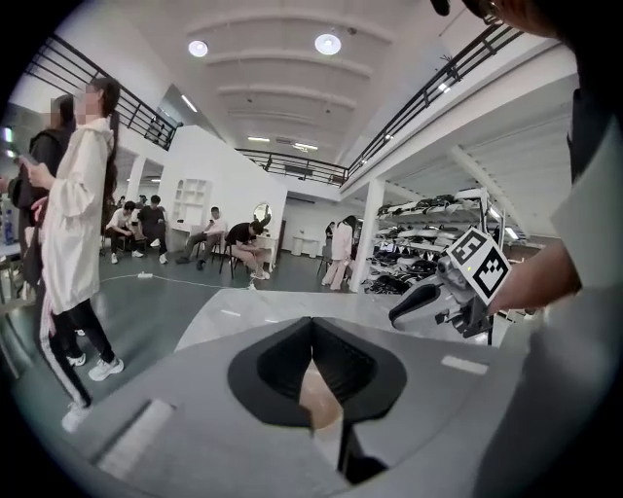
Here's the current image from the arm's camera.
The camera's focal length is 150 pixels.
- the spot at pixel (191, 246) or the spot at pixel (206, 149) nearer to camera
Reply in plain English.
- The spot at pixel (191, 246), by the look of it.
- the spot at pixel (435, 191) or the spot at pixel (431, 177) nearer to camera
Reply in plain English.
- The spot at pixel (431, 177), by the look of it.
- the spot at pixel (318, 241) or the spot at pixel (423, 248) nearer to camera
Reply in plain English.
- The spot at pixel (423, 248), by the look of it.
